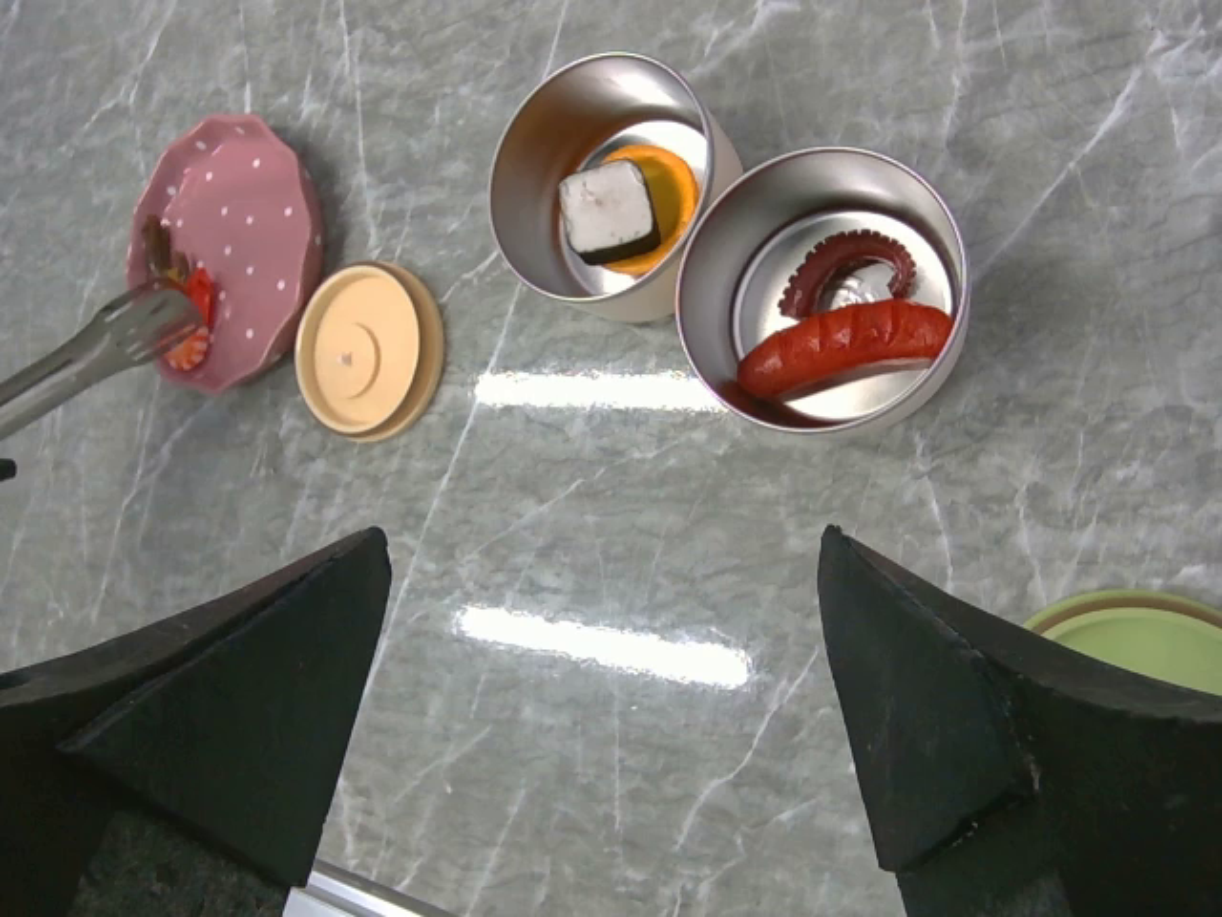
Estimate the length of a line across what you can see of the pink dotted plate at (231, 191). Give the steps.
Actual span ≈ 19.2 cm
Edges: (224, 115), (224, 388)
Apparent span = 388 - 115 = 273 px
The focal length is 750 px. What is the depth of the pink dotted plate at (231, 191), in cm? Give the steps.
Distance = focal length · actual span / apparent span = 750 · 19.2 / 273 = 52.7 cm
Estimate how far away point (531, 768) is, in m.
0.425
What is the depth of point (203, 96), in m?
0.566
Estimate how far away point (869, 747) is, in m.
0.117
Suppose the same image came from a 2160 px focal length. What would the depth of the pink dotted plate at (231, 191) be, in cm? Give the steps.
Distance = focal length · actual span / apparent span = 2160 · 19.2 / 273 = 151.9 cm
